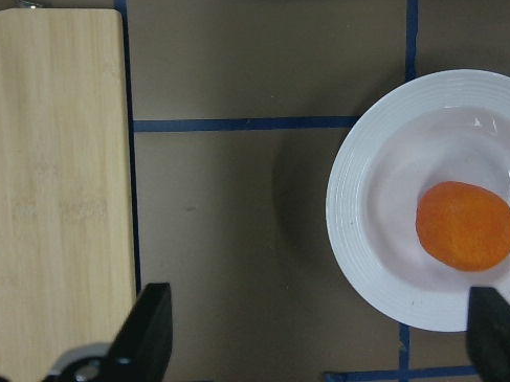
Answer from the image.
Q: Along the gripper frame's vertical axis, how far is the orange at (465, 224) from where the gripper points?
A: 35 millimetres down.
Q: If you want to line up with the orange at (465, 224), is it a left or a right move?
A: Right.
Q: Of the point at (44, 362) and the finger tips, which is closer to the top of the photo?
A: The finger tips.
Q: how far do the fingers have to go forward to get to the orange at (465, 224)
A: 204 millimetres.
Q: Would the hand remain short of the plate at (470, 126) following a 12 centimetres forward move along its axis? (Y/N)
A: Y.
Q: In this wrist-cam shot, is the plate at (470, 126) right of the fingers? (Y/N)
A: Y.
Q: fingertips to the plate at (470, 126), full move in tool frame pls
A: 151 millimetres right, 35 millimetres up, 256 millimetres forward.
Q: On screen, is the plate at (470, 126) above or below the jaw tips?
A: Above.
